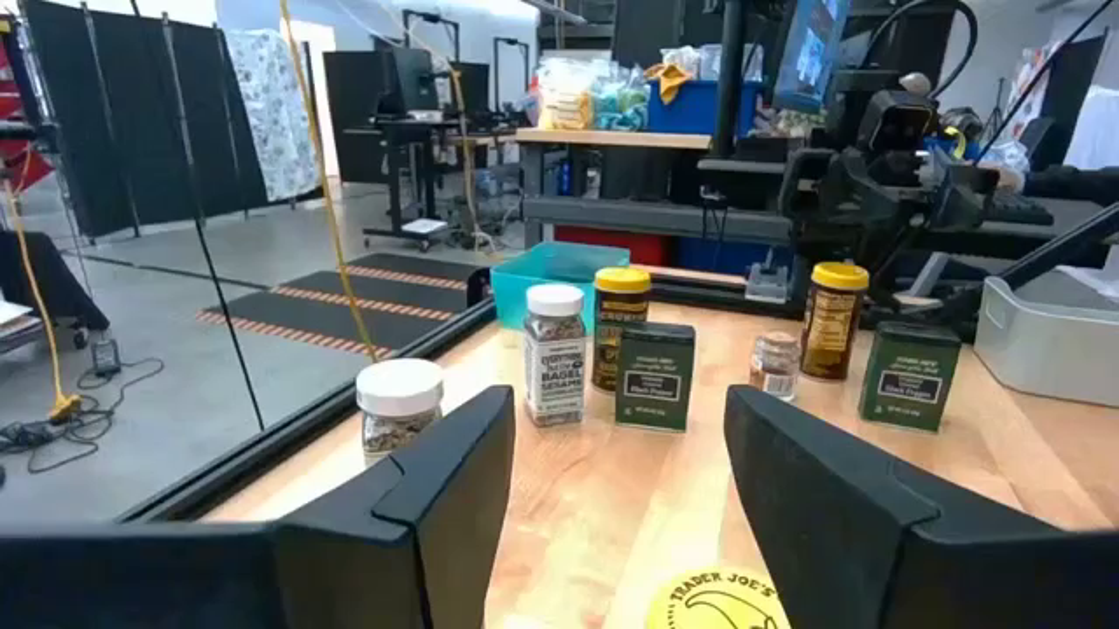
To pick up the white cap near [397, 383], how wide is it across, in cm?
Roughly 4.2cm.
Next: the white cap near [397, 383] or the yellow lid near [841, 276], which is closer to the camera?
That's the white cap.
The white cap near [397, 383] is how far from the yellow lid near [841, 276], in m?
About 0.425m apart.
